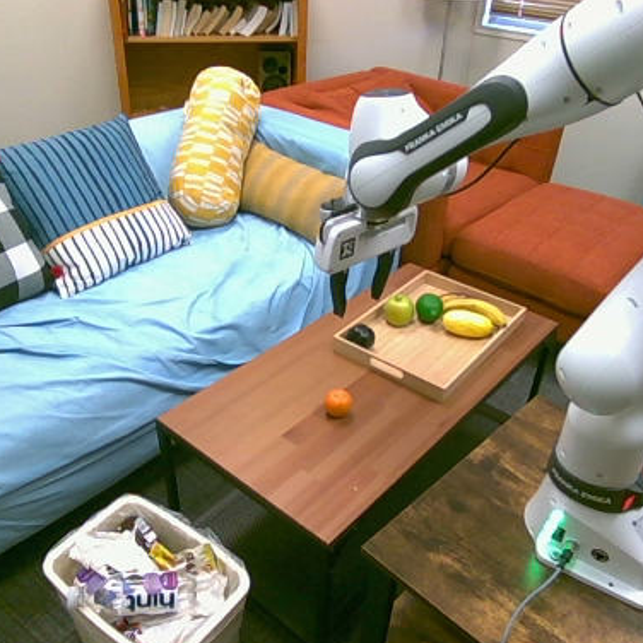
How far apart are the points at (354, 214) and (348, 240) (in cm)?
3.9
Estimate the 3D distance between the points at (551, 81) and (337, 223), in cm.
36.6
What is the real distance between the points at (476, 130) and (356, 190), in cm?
17.5
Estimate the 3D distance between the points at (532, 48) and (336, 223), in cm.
36.3
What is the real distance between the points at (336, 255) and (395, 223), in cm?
13.6
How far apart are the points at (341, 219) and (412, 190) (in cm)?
17.8
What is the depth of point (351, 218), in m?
1.016
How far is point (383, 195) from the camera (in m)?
0.853
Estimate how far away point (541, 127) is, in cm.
75.8
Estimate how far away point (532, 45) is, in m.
0.727
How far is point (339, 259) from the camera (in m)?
1.021
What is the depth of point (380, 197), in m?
0.856
